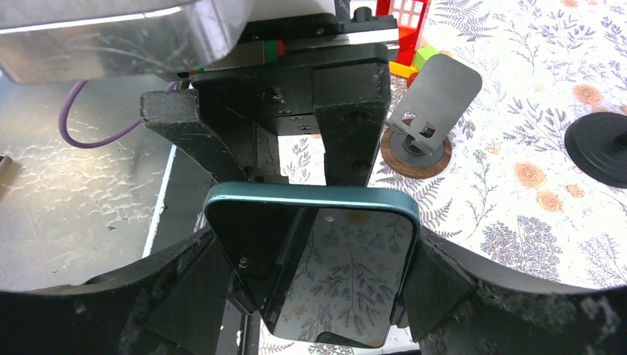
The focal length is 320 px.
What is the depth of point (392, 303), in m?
0.131
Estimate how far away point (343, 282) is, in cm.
12.4
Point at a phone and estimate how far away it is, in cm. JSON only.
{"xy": [316, 240], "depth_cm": 10.9}
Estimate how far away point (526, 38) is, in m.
0.529
